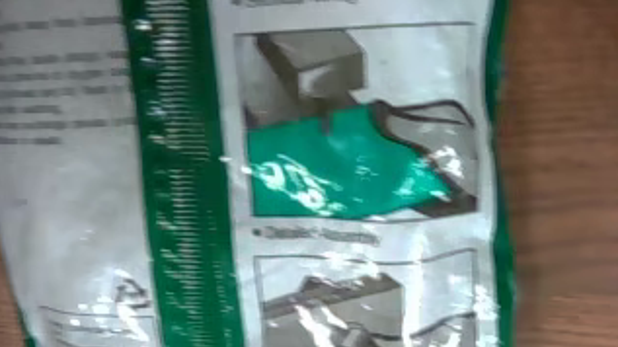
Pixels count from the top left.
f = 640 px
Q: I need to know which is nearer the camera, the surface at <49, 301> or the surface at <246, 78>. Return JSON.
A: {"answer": "surface at <246, 78>"}
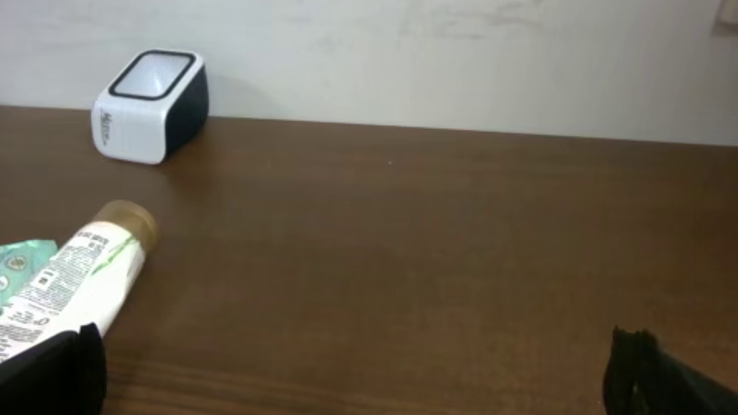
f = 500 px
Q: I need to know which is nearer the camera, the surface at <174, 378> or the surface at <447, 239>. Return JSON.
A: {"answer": "surface at <174, 378>"}
